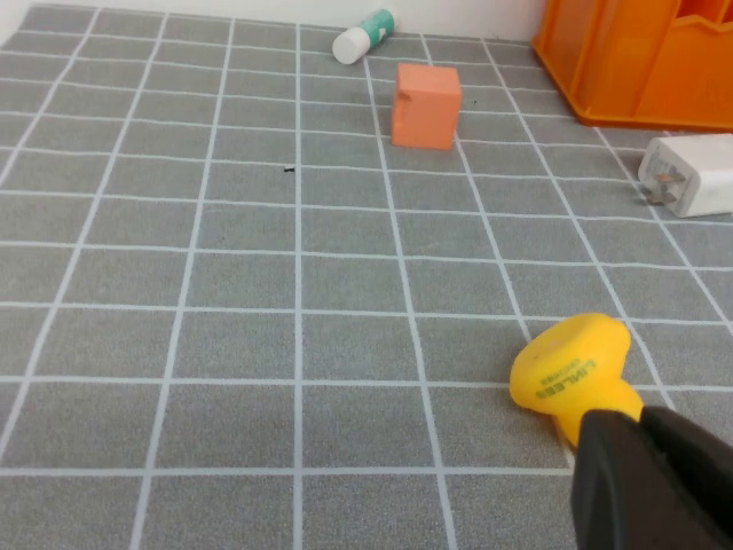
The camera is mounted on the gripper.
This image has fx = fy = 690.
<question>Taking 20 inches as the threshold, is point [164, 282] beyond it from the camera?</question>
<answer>no</answer>
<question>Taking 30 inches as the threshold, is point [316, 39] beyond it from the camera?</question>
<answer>no</answer>
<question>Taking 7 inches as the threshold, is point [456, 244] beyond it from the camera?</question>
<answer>yes</answer>
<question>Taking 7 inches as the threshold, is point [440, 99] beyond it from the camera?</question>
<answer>yes</answer>
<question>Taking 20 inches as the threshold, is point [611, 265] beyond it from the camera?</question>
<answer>no</answer>
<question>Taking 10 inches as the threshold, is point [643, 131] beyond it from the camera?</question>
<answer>yes</answer>
